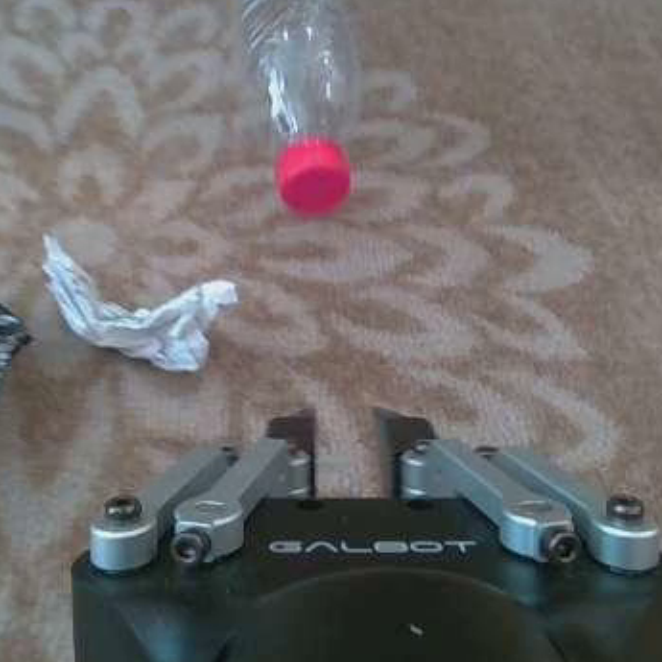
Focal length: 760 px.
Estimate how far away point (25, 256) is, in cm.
30.9
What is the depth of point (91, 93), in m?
0.392
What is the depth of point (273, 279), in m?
0.319
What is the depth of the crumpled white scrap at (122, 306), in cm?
28.5
